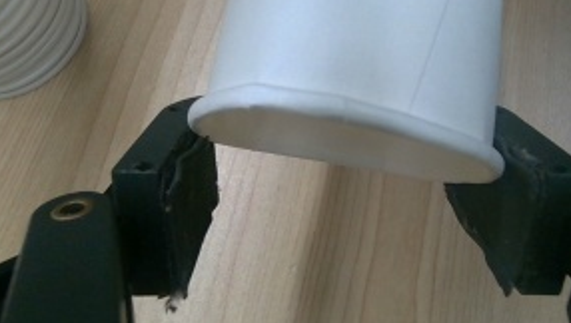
How do the cup at (372,24) and point (274,156) compare, which is closer to the camera? Answer in a sentence. Answer: The cup at (372,24) is nearer.
Range to point (566,56), in millimeters? Answer in a sentence. Answer: Its depth is about 174mm.
Could you estimate how far point (196,146) is from the camera, in millimeters? Answer in a sentence. Answer: That's 91mm.
which is deeper point (400,50) or point (120,102)
Tell me briefly. Answer: point (120,102)
What's the distance from my viewpoint to point (412,198), in millimeters? Tell me briefly. Answer: About 164mm from the camera.
How far does the camera sit from point (192,208), in millimeters? Tell me briefly. Answer: Depth: 91mm.
